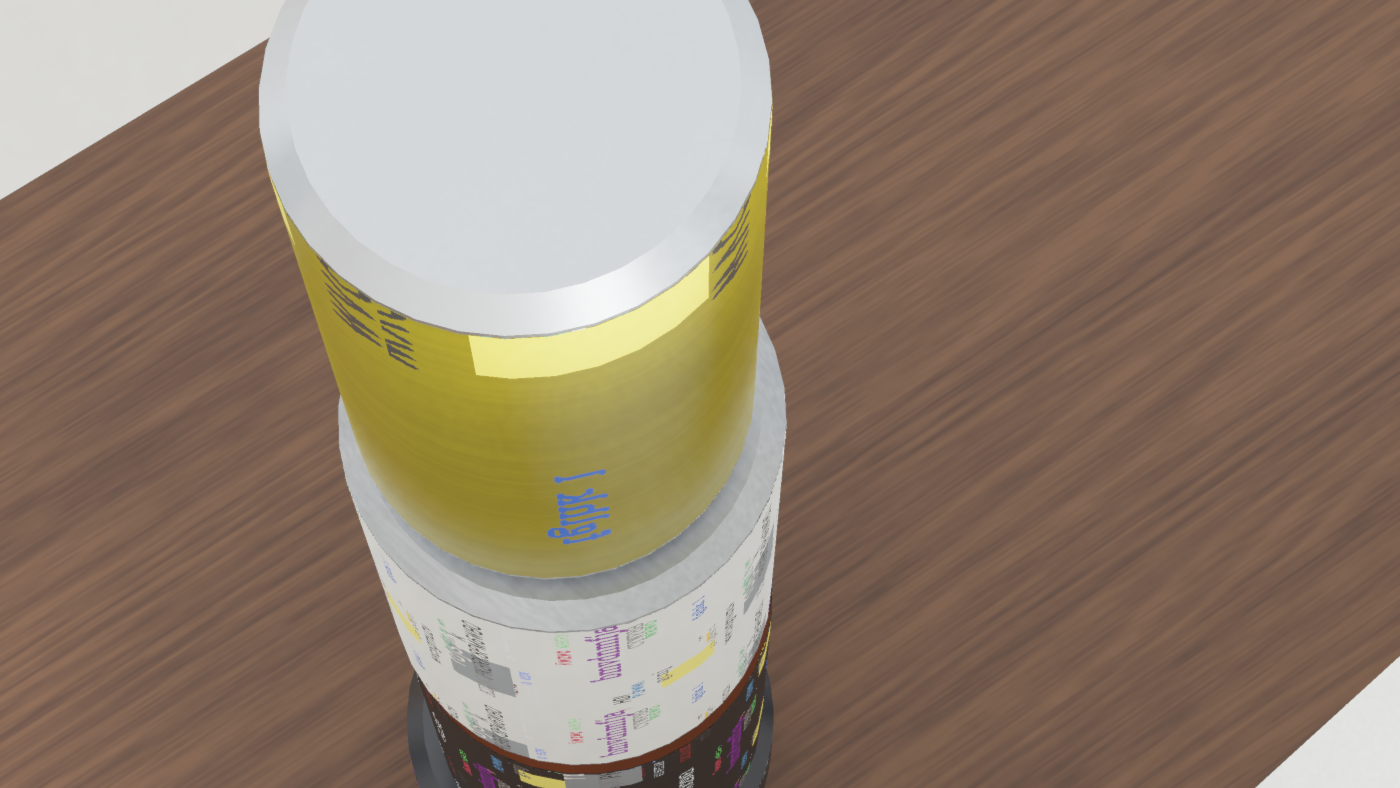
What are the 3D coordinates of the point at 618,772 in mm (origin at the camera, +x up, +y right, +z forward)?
(-74, -16, 612)

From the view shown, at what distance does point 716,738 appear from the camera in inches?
24.75

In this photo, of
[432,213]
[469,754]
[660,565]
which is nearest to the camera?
[432,213]

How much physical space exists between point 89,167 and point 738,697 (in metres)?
0.276

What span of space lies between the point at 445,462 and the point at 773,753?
1.047 ft

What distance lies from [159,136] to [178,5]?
1.019 meters

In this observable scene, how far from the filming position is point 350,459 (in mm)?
514

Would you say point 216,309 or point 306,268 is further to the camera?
point 216,309

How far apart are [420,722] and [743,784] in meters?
0.076

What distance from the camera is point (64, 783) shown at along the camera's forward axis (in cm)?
75.2

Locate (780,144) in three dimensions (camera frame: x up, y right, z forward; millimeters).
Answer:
(64, 21, 807)

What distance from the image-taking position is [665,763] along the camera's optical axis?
61.8 centimetres

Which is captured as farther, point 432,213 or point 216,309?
point 216,309

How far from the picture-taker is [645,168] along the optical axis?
0.396 m

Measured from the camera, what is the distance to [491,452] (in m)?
0.439

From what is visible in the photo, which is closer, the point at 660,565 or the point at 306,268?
the point at 306,268

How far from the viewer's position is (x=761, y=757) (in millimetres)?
722

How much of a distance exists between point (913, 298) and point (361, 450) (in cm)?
31.8

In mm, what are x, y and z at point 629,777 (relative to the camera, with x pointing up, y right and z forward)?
(-76, -14, 618)

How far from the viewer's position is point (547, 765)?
610 mm

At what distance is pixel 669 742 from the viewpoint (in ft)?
1.977

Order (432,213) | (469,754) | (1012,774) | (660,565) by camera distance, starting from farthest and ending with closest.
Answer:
(1012,774), (469,754), (660,565), (432,213)

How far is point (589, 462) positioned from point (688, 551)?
2.53 inches
